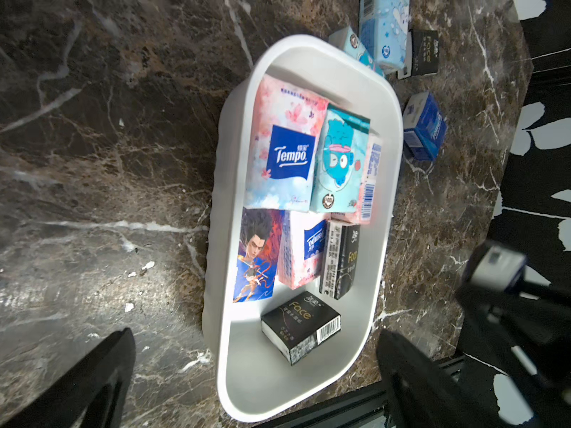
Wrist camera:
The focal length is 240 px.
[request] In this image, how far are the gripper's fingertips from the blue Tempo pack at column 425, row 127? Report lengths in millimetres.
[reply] 328
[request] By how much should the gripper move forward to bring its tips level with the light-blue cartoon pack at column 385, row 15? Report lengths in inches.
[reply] 8.8
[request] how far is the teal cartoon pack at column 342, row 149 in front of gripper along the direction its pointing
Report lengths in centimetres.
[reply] 10.9
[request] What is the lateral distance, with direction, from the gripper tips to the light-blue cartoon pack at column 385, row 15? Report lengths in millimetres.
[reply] right: 121
